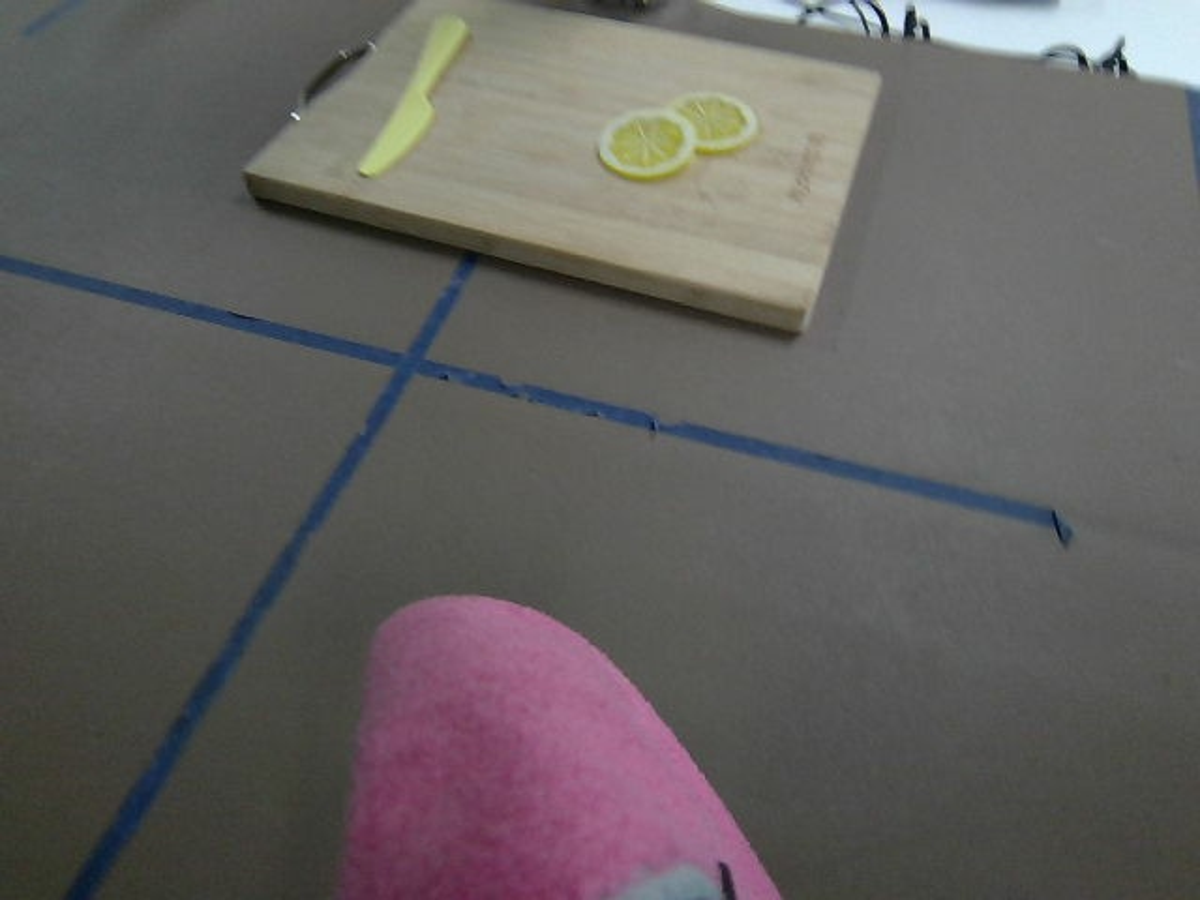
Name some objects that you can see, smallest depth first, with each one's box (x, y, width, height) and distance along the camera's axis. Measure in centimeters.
- wooden cutting board: [246, 0, 633, 332]; 49.9 cm
- lemon slice: [598, 109, 100, 71]; 50.7 cm
- lemon slice: [669, 92, 90, 62]; 52.4 cm
- yellow knife: [358, 15, 111, 161]; 52.5 cm

